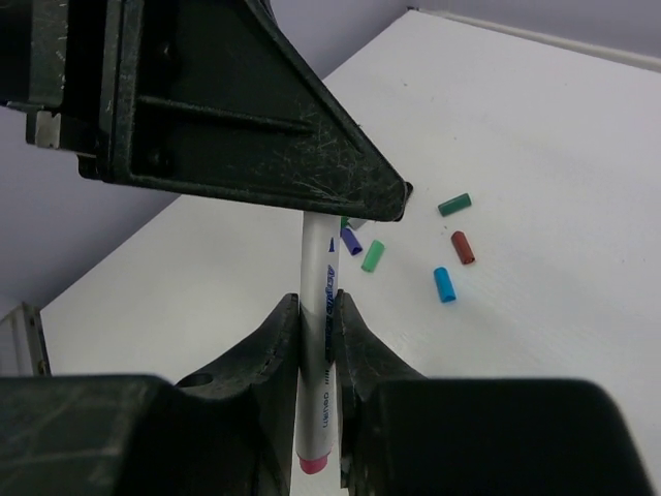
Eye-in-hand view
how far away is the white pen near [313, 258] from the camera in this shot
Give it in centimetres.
~13.2 centimetres
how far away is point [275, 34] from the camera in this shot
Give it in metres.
~0.113 metres
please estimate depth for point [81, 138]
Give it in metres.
~0.108 metres
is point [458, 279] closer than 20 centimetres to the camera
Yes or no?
no
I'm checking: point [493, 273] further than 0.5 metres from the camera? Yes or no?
no
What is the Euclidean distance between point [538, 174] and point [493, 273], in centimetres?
~11.5 centimetres
